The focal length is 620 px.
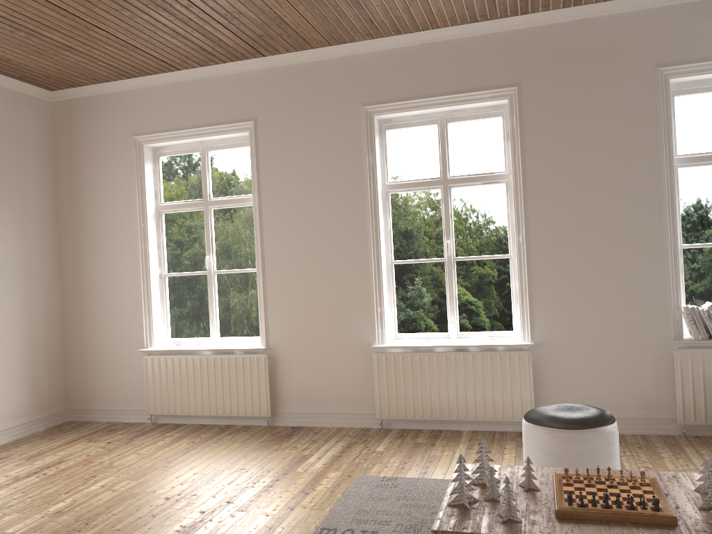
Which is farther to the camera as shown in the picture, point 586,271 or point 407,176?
point 407,176

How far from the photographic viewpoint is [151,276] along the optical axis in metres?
5.61

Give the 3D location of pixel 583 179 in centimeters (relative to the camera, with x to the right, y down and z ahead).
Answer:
(166, -64, 451)

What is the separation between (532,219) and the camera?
461 centimetres

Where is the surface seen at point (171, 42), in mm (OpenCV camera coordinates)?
(-1411, -1714, 4714)

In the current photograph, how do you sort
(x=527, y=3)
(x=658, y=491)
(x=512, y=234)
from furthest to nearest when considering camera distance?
(x=512, y=234) > (x=527, y=3) > (x=658, y=491)

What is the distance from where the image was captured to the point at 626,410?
4.45 m

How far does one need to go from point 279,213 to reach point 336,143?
0.76 m

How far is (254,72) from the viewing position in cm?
524

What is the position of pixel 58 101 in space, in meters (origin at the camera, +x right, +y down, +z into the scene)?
(-2.80, -1.56, 5.82)

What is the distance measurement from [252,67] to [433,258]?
2219 mm

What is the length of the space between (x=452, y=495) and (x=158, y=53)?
405cm

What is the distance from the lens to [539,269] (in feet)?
15.1

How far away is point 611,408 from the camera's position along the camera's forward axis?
4480 millimetres

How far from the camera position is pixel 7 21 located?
4165 mm

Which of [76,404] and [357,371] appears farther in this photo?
[76,404]

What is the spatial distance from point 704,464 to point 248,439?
326 centimetres

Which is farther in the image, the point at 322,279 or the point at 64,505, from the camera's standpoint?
the point at 322,279

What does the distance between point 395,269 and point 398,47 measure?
1776 mm

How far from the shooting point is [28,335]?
5434 millimetres

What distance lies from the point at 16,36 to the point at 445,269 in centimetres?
362

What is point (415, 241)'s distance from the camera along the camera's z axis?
508 cm

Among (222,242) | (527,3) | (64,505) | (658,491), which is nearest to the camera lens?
(658,491)
